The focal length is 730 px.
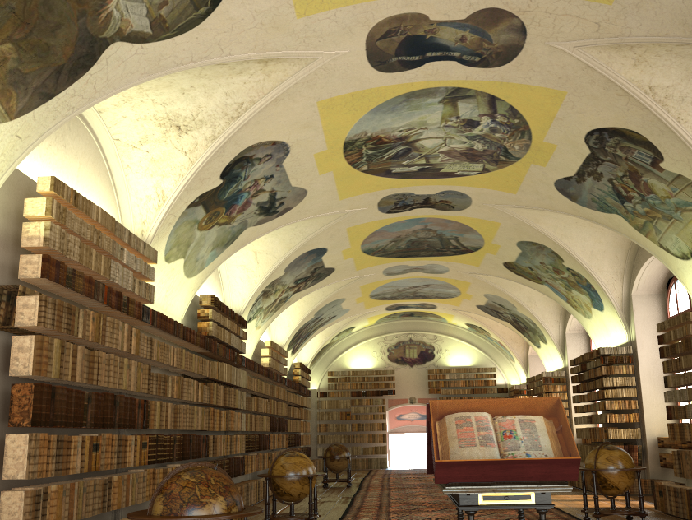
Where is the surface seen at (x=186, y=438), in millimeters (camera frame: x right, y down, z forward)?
(-3050, 3416, 13997)

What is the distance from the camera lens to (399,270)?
26.5 m

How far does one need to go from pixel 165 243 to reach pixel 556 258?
38.4 ft

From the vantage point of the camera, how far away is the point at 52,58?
811 cm

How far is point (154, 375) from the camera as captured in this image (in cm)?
1232

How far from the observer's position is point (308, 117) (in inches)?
507

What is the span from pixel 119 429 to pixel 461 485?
7770mm

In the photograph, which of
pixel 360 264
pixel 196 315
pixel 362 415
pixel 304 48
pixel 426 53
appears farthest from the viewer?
pixel 362 415

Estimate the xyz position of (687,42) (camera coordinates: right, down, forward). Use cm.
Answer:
(465, -296, 986)

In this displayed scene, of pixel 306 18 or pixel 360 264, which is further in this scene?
pixel 360 264

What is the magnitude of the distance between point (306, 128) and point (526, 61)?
160 inches

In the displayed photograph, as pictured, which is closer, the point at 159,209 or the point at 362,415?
the point at 159,209

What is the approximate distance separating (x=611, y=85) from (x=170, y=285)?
894cm

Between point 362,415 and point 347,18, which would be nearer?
point 347,18

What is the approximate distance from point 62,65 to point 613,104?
852 centimetres

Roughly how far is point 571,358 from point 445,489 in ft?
73.0

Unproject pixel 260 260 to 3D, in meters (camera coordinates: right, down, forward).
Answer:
(-2.34, 0.01, 19.91)

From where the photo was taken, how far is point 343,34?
10.6m

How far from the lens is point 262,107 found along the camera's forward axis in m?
11.9

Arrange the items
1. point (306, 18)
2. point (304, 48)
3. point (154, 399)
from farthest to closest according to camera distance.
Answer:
point (154, 399) → point (304, 48) → point (306, 18)

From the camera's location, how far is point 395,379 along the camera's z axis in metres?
37.2

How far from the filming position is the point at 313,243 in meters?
20.1

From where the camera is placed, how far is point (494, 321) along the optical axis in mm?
34231
